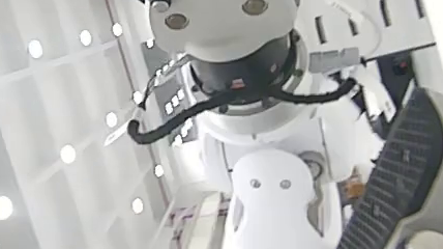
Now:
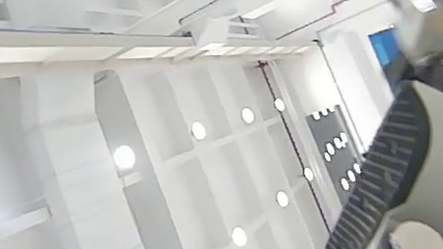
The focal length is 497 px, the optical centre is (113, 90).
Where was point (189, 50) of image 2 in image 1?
out of view
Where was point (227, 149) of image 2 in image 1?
[62, 70]
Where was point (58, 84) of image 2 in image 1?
out of view
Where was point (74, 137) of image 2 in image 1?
out of view
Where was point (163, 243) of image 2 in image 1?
out of view
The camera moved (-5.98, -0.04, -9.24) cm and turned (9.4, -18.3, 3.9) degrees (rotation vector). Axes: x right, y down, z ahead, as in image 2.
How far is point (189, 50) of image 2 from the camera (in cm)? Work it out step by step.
In image 1: out of view, so can't triangulate
Depth by eye ~ 572.9 cm
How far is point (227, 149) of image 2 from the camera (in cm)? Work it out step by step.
In image 1: (62, 70)
Lens distortion: small
With the camera's turn undone = (62, 70) rotated by (-9.4, 18.3, -3.9) degrees = (225, 151)
Parallax in x = 225 - 227 = -2 px, too small to triangulate
Depth by eye ~ 612.3 cm
